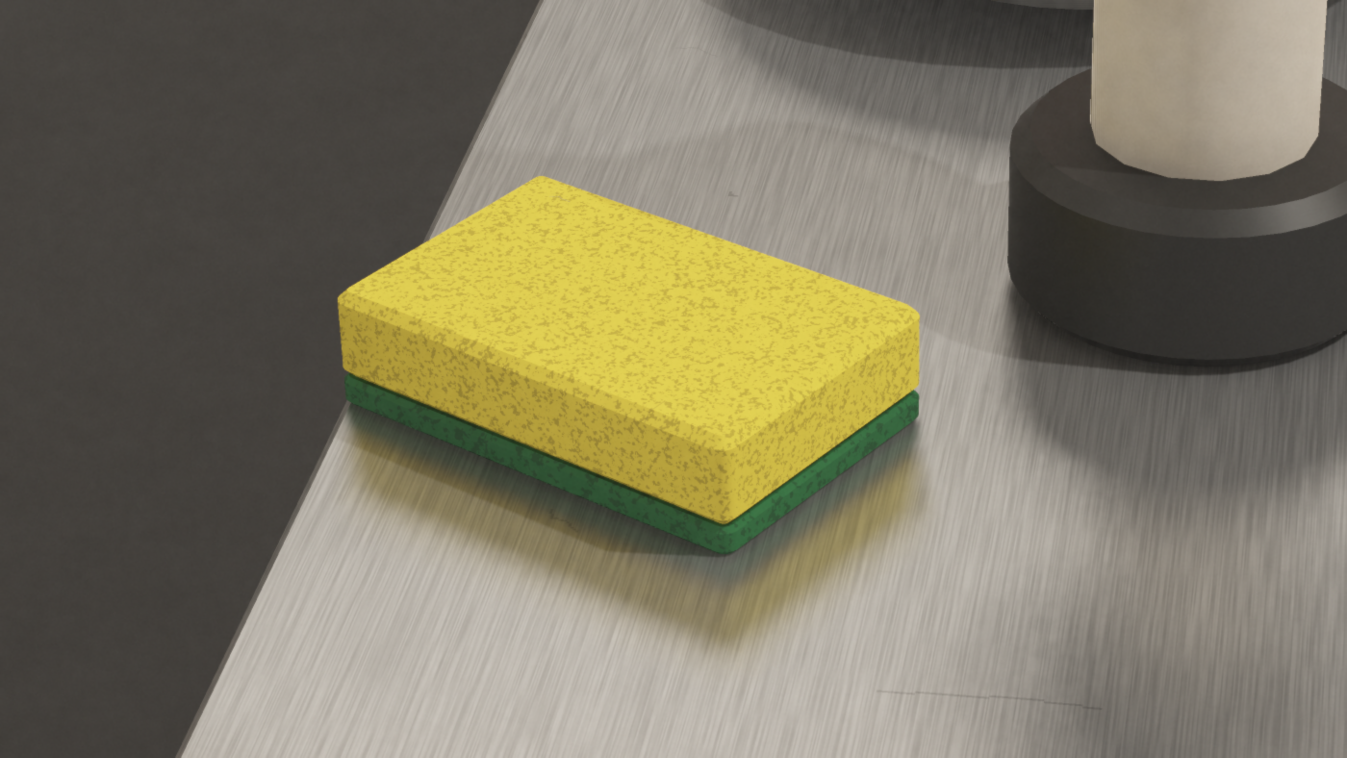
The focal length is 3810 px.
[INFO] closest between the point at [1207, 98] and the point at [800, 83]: The point at [1207, 98]
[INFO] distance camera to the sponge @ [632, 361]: 709 mm
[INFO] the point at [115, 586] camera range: 2053 mm
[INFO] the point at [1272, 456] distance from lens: 721 mm
